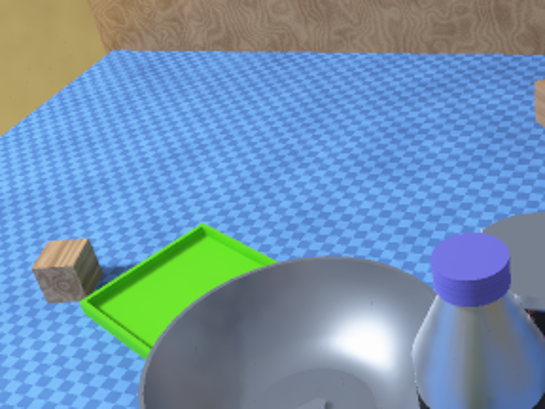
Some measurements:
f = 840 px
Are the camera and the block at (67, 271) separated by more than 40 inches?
nope
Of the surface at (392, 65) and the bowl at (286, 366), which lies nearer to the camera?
the bowl at (286, 366)
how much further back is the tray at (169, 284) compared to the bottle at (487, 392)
about 11.6 inches
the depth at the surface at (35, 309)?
about 25.0 inches
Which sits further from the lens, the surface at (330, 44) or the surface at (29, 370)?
the surface at (330, 44)
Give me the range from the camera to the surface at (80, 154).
about 32.9 inches
